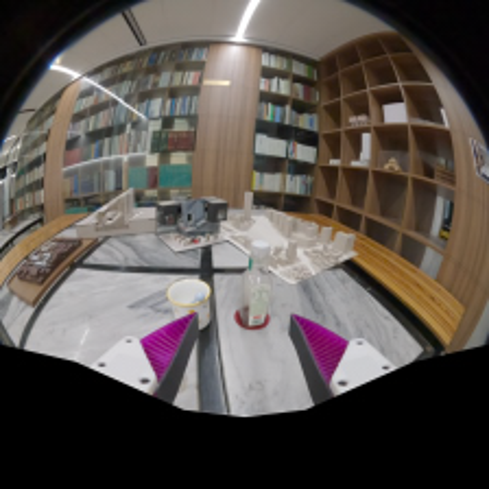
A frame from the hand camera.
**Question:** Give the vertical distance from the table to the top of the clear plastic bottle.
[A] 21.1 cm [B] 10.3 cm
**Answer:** [A] 21.1 cm

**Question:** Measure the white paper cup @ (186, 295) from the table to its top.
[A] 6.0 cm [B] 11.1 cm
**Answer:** [B] 11.1 cm

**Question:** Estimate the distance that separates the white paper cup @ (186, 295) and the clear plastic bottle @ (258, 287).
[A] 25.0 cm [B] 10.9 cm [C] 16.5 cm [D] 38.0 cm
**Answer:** [C] 16.5 cm

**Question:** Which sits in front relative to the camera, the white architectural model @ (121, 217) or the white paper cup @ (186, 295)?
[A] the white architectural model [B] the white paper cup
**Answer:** [B] the white paper cup

